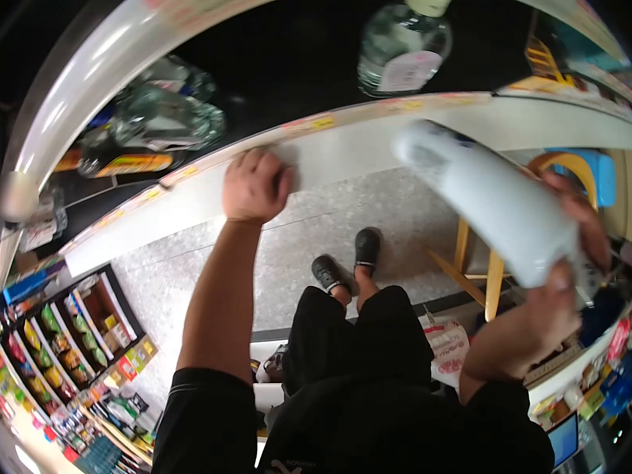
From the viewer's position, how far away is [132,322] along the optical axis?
4.737ft

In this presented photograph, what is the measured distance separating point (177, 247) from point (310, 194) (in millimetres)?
872

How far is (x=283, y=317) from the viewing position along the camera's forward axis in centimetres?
139.6

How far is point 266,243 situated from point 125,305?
4.511 feet

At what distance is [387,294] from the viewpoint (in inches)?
33.83

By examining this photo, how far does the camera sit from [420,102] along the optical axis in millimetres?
290

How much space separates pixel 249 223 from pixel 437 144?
0.258 meters

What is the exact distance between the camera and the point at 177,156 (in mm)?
336

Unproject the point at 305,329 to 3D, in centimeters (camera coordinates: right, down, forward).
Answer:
(-2.7, 25.2, 62.8)

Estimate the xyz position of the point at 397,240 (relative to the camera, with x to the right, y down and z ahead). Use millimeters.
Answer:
(415, 15, 1186)

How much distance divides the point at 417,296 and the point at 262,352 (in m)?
0.958

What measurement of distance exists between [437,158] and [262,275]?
122.8cm

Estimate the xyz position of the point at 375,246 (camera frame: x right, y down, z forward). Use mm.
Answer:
(286, 44, 1156)

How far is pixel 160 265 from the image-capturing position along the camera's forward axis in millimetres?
1369

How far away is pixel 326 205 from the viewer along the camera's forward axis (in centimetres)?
115.6

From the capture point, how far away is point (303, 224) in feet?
3.976

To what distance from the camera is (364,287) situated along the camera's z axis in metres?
1.049
